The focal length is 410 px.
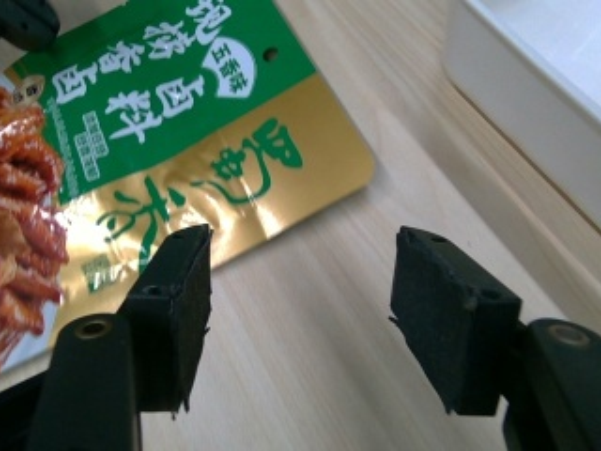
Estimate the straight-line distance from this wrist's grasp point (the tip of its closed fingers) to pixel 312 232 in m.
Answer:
0.062

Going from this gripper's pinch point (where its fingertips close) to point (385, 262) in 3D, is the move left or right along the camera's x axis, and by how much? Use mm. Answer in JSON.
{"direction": "right", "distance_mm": 35}

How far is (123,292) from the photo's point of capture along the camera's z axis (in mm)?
168

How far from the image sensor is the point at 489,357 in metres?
0.075

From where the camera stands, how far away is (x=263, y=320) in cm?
16.5

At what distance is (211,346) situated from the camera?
0.164 metres

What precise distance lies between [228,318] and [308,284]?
3.6 centimetres

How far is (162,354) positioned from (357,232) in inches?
4.51

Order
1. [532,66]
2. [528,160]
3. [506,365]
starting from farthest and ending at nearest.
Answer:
[528,160]
[532,66]
[506,365]

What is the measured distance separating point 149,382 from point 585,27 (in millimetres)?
223

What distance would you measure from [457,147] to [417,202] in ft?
0.098

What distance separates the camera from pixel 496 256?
0.535ft

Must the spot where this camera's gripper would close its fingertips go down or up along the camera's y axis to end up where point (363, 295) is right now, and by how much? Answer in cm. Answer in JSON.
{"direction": "down", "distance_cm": 2.1}

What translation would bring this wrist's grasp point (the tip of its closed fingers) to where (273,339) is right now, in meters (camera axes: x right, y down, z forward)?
(-0.009, 0.039, 0.049)

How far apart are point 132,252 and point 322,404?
10.0 centimetres

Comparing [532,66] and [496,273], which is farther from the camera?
[496,273]

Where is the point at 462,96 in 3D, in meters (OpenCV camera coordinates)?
(0.071, -0.057, 0.187)

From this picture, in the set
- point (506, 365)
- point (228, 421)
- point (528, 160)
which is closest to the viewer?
point (506, 365)

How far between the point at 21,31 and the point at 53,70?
2.7 centimetres

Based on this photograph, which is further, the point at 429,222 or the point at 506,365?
the point at 429,222

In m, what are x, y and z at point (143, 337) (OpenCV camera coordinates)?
(-0.027, 0.020, 0.069)

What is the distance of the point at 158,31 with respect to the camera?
0.210 meters

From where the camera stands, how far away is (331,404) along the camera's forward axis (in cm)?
15.2

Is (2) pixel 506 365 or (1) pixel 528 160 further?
(1) pixel 528 160

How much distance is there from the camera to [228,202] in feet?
0.570

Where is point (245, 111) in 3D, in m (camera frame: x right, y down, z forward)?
(-0.026, -0.052, 0.185)

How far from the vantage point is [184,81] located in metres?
0.199
